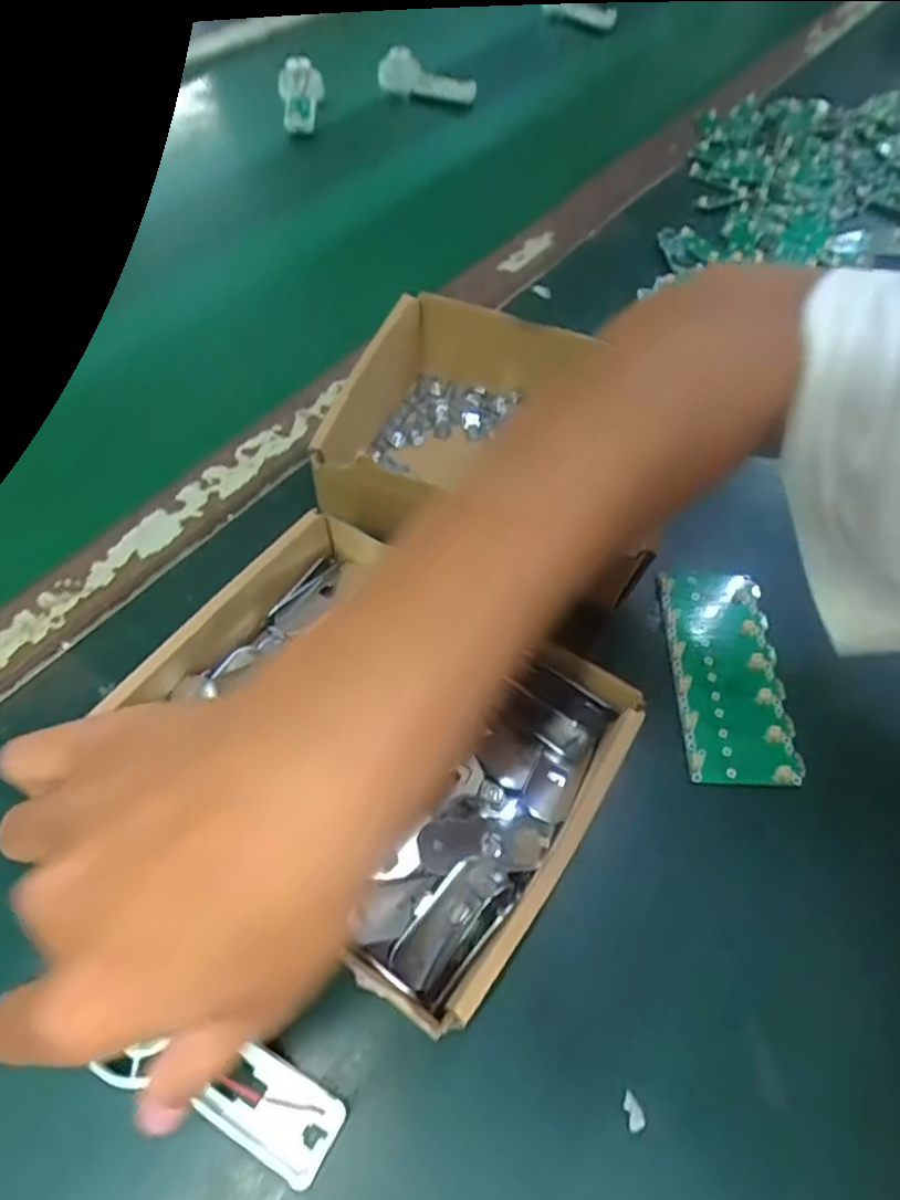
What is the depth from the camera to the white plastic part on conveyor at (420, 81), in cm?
65.1
